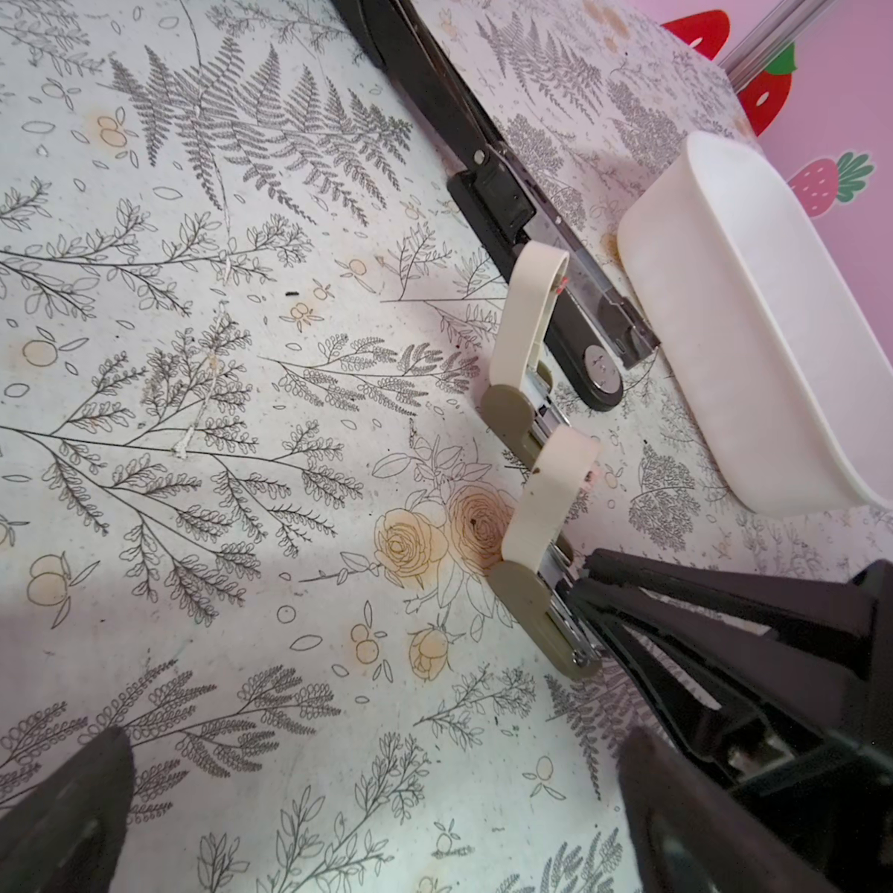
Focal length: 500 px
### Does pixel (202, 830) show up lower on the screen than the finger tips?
Yes.

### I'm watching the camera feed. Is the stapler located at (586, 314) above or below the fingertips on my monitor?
The stapler located at (586, 314) appears above the fingertips in the frame.

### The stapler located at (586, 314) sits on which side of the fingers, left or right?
To grasp the stapler located at (586, 314), the jaws have to slide right.

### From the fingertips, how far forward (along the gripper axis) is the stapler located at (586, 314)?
Measured along the approach axis, the fingertips are short of the stapler located at (586, 314) by 21.6 centimeters.

